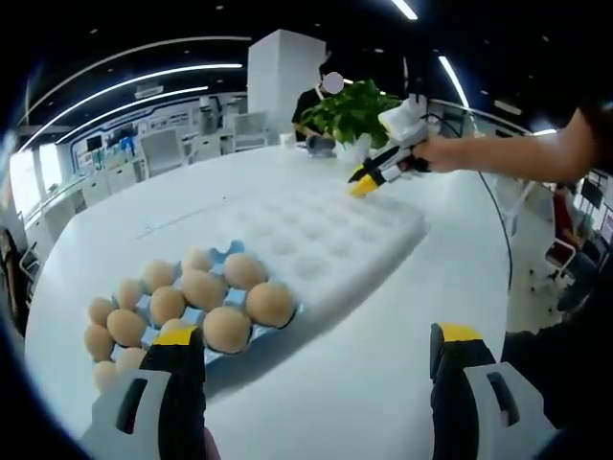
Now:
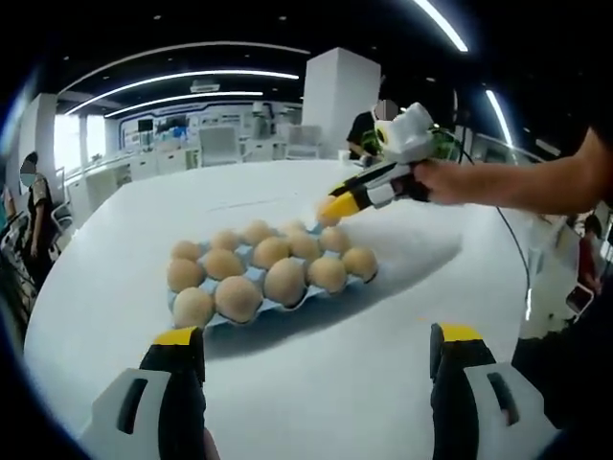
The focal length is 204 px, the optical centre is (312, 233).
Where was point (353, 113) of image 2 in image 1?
[298, 93]
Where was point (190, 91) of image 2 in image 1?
[135, 98]
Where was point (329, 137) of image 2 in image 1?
[276, 121]
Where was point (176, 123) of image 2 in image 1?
[125, 133]
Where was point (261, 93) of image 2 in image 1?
[206, 87]
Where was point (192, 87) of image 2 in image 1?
[136, 94]
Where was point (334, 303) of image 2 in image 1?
[249, 352]
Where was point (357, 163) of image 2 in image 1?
[301, 145]
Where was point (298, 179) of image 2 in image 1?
[231, 177]
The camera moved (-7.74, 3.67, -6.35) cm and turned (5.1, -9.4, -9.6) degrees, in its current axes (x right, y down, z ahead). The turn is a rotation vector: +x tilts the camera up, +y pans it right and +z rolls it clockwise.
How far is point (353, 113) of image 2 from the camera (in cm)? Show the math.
Match in image 1: (298, 93)
Lens distortion: too large to triangulate
Estimated depth ≈ 291.9 cm
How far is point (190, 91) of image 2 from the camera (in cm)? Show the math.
Match in image 1: (135, 98)
Lens distortion: too large to triangulate
Estimated depth ≈ 380.1 cm
